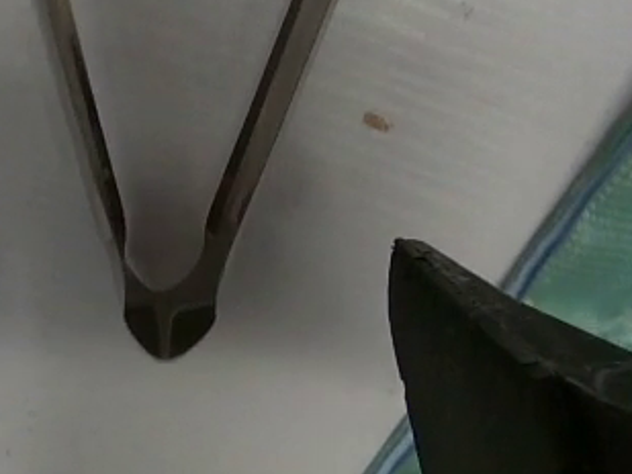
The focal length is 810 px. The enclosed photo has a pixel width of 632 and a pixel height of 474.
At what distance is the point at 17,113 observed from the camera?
0.553 ft

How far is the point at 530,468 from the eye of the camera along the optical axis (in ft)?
0.301

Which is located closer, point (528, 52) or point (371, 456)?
point (528, 52)

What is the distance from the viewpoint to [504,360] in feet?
0.320

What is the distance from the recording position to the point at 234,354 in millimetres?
211

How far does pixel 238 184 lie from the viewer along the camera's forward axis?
184mm

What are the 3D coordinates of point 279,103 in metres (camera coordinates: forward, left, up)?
(0.173, 0.008, 0.029)

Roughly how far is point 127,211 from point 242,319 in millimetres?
42

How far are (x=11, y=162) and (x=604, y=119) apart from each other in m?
0.131

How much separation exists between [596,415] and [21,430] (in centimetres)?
18.3

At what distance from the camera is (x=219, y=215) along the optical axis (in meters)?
0.188

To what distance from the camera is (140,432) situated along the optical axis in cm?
22.4

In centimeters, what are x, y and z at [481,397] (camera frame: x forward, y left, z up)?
(10.5, -2.0, -2.0)

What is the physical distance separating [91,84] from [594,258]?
0.122 meters

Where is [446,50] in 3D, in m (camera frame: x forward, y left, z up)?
(0.170, -0.027, 0.039)

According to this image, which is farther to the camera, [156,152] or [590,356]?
[156,152]

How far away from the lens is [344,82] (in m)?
0.172

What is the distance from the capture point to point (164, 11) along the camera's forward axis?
16.0 centimetres

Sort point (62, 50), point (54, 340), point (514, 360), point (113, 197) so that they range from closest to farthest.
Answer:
point (514, 360)
point (62, 50)
point (113, 197)
point (54, 340)

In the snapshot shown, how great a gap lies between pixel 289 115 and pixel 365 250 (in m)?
0.040

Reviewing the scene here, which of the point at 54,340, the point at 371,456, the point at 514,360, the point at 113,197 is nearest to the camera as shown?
the point at 514,360

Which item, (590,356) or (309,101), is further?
(309,101)

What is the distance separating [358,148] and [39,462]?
0.432 ft
